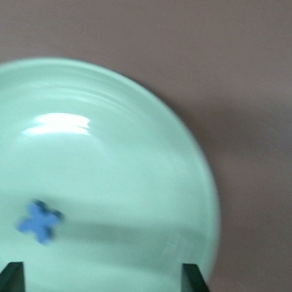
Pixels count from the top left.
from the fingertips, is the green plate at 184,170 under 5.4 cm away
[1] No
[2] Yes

1

